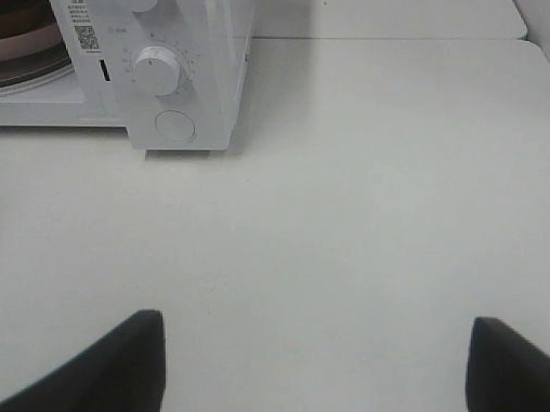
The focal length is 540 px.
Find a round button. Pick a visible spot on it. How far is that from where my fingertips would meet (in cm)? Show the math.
Where the fingertips would meet: at (323, 351), depth ~ 12.0 cm
Round button: at (173, 124), depth ~ 49.6 cm
Forward = object depth - fingertip depth = 49.6 - 12.0 = 37.6 cm
Right of the fingertips ~ -13.6 cm
Down from the fingertips ~ -11.0 cm
Straight-line distance = sqrt(forward**2 + right**2 + down**2) = sqrt(37.6**2 + (-13.6)**2 + (-11.0)**2) = 41.5 cm
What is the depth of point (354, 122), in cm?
56.7
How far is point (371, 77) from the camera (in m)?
0.63
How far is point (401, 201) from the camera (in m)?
0.48
